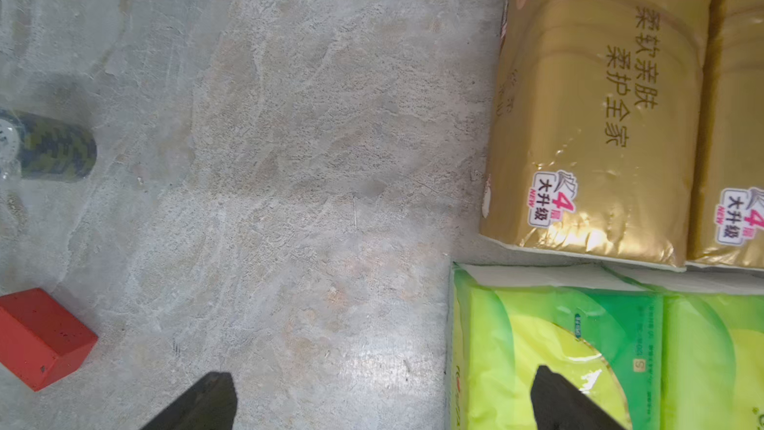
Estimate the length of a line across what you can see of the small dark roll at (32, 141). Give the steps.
True size ~ 3.7 cm
Edge pixels: (27, 178), (36, 114)
Size in the image = sqrt((36 - 27)**2 + (178 - 114)**2) = 65 px
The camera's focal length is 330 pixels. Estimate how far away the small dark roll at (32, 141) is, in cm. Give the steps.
Distance from the camera = focal length * true size / size in the image = 330 * 3.7 / 65 = 18.8 cm
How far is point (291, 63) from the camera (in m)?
0.23
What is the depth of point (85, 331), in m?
0.23
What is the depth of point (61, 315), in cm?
22.7
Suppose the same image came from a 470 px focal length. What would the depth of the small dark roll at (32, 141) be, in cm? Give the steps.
Distance from the camera = focal length * true size / size in the image = 470 * 3.7 / 65 = 26.8 cm
